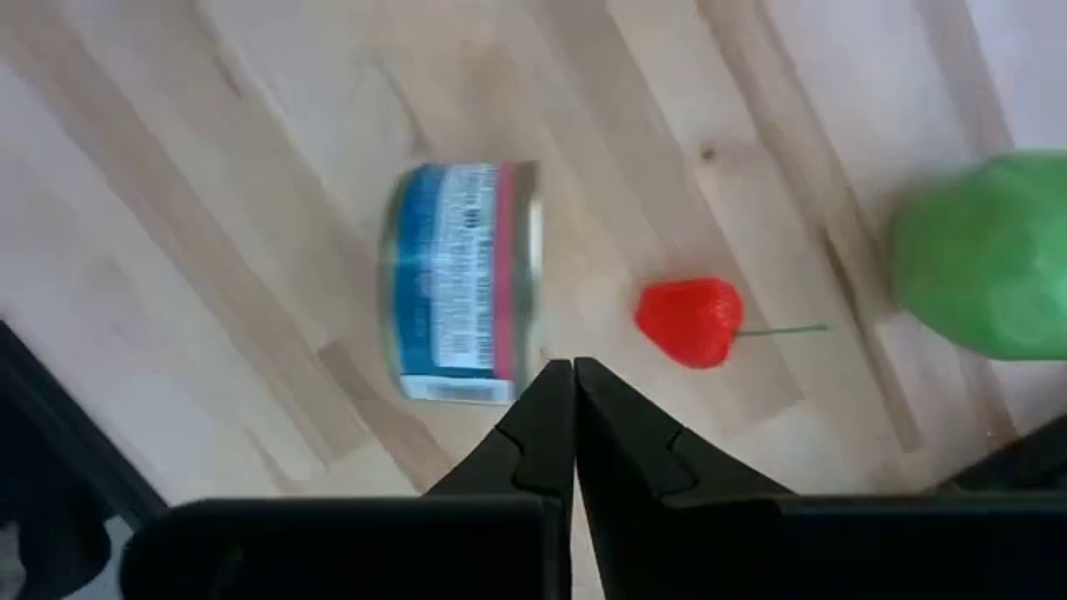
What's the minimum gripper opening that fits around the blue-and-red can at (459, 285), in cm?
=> Close to 4.5 centimetres.
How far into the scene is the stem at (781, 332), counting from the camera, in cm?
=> Roughly 24.5 centimetres.
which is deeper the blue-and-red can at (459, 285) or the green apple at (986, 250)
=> The green apple lies farther out.
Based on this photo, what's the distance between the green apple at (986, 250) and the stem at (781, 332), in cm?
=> Roughly 8.1 centimetres in a straight line.
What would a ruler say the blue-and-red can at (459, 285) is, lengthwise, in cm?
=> Roughly 7.2 centimetres at its longest.
